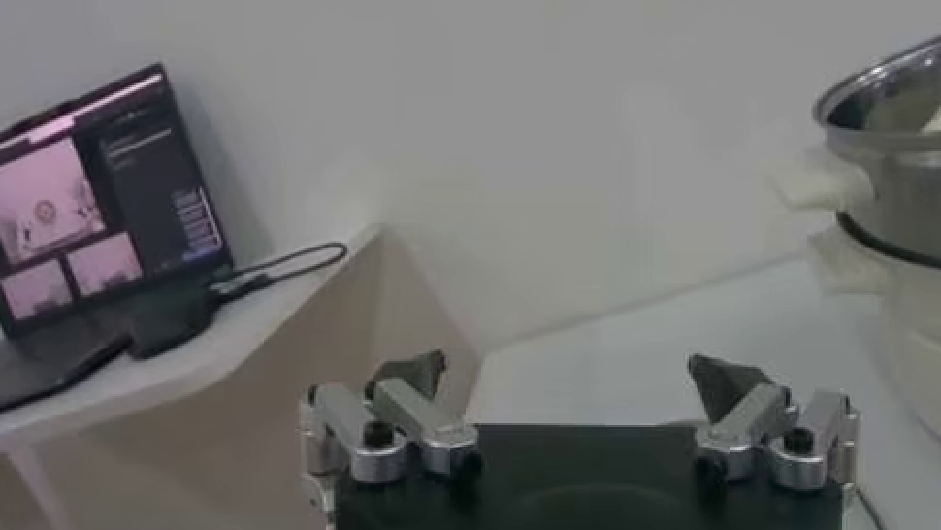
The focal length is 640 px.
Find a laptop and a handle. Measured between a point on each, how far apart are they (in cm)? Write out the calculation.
Laptop: pixel (80, 198), depth ≈ 75.8 cm
Handle: pixel (846, 268), depth ≈ 39.4 cm
Difference across the image ≈ 74.7 cm
Depth difference = 75.8 − 39.4 = 36.4 cm
Distance = √(difference across the image² + depth difference²) = √(74.7² + 36.4²) = 83.1 cm
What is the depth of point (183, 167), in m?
0.73
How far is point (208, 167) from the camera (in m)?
0.76
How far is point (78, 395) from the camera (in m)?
0.49
